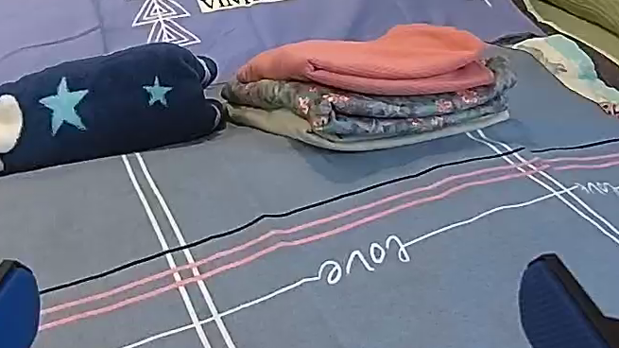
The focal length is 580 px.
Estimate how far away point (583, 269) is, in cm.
35.8
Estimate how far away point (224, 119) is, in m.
0.66
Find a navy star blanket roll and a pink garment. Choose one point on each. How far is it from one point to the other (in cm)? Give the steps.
Navy star blanket roll: at (136, 99), depth ≈ 55.1 cm
Pink garment: at (409, 60), depth ≈ 51.5 cm
Gap in the image plane ≈ 25.8 cm
Depth gap = 55.1 − 51.5 = 3.6 cm
Total distance = √(gap in the image plane² + depth gap²) = √(25.8² + 3.6²) = 26.0 cm
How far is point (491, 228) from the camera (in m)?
0.41
